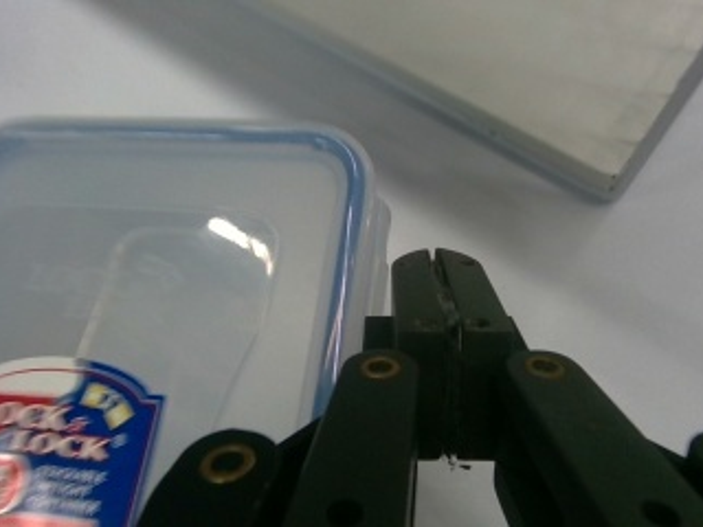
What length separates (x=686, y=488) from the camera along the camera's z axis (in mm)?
46

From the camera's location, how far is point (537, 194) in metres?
0.183

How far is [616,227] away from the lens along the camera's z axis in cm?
17.3

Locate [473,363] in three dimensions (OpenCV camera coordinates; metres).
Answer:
(0.020, 0.016, 0.077)

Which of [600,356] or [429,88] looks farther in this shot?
[429,88]

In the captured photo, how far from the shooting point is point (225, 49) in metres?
0.244

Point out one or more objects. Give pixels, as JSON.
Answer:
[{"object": "box", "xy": [135, 273]}]

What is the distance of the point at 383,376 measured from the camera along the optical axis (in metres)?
0.071

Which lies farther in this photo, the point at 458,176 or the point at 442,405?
the point at 458,176

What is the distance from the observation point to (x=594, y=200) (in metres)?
0.178

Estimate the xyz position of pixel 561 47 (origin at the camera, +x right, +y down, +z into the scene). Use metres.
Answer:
(0.089, -0.091, 0.193)

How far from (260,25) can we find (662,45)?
0.611 feet

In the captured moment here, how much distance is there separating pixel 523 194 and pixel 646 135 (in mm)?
52

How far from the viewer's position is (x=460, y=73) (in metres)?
0.198

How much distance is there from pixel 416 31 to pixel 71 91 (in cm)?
17.4

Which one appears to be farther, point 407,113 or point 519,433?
point 407,113

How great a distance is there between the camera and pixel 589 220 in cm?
17.6
